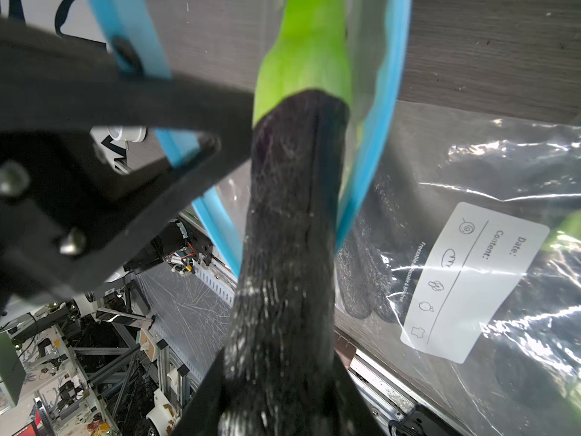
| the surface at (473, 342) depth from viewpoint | 20 cm |
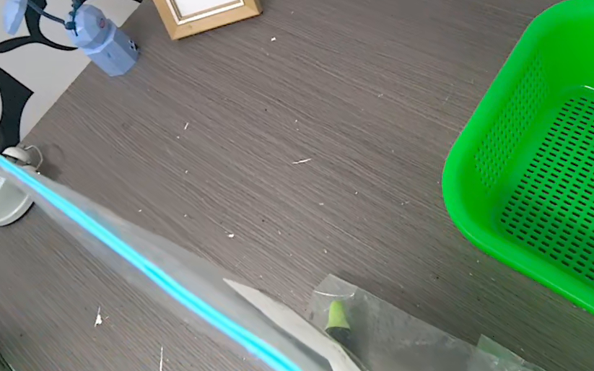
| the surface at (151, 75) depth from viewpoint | 76 cm |
